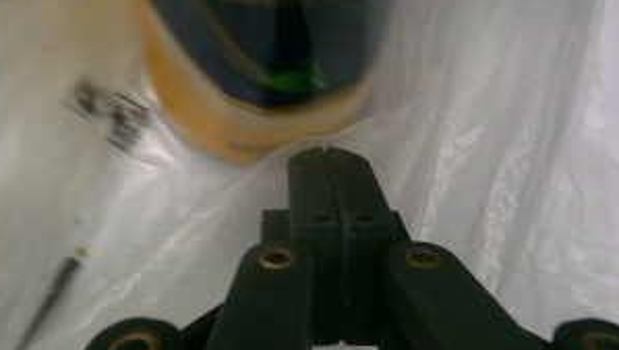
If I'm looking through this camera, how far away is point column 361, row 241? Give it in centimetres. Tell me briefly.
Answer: Depth: 7.8 centimeters.
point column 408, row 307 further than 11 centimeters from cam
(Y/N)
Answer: N
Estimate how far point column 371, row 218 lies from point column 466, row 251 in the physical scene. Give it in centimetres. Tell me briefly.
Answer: Just about 8.5 centimeters.
